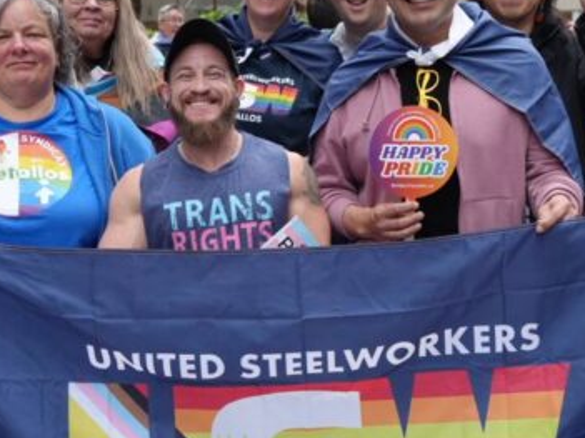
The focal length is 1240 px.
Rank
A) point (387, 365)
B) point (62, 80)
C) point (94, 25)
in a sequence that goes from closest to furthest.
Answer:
point (387, 365)
point (62, 80)
point (94, 25)

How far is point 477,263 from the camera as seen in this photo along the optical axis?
3.14m

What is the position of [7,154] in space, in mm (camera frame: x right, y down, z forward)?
(-797, -182, 3516)

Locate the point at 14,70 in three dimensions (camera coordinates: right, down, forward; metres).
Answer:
(-0.78, -0.41, 3.51)

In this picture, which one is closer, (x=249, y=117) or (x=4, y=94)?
(x=4, y=94)

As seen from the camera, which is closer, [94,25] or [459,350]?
[459,350]

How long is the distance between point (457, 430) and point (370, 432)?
0.22 metres

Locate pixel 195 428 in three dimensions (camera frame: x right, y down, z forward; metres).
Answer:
(-0.25, 0.54, 3.21)

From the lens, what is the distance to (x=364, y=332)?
315cm

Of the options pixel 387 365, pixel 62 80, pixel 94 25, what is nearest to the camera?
pixel 387 365

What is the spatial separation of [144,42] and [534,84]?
172 cm

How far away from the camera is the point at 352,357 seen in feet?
10.3

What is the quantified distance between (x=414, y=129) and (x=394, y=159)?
0.32ft

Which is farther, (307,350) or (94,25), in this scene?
(94,25)

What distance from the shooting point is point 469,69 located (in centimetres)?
340

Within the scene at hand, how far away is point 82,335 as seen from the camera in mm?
3236

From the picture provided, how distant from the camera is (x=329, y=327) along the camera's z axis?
3151 mm

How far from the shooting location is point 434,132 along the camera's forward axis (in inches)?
127

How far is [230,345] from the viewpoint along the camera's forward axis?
125 inches

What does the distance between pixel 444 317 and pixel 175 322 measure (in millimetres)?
685

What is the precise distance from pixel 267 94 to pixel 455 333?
1.46m

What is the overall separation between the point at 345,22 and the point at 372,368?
1.83 metres

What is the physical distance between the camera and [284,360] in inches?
124
